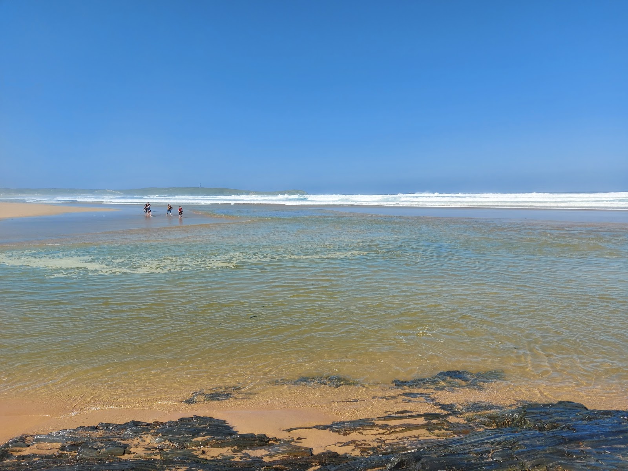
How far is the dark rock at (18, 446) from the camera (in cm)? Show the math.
Opposite edges: (8, 446), (28, 446)
True span ≈ 15.5 cm
Span in the image = 28 - 8 = 20 px
Focal length ≈ 370 px
Distance from the camera = focal length × true span / span in the image = 370 × 15.5 / 20 = 286.8 cm
